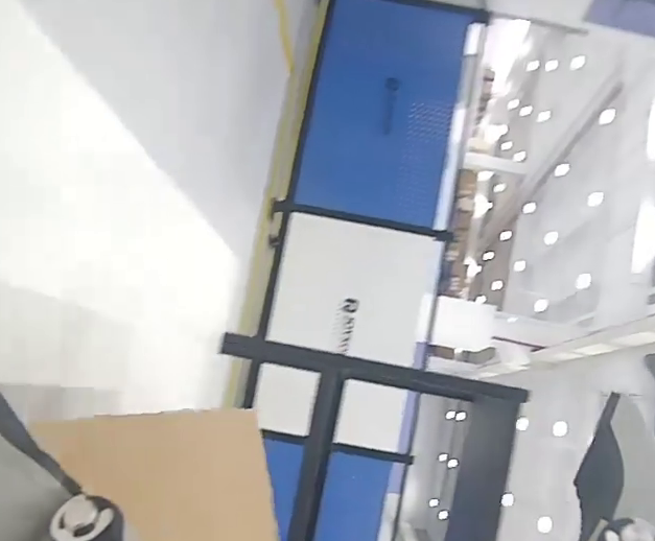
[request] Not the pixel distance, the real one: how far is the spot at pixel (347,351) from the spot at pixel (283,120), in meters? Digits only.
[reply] 1.5
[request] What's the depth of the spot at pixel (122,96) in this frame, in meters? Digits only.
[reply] 1.6
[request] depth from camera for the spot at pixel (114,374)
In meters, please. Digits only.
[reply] 0.4
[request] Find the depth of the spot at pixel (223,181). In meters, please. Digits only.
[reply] 2.5
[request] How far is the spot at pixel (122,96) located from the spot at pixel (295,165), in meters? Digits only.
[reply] 1.9
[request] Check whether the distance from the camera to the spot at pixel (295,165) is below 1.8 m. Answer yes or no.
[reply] no
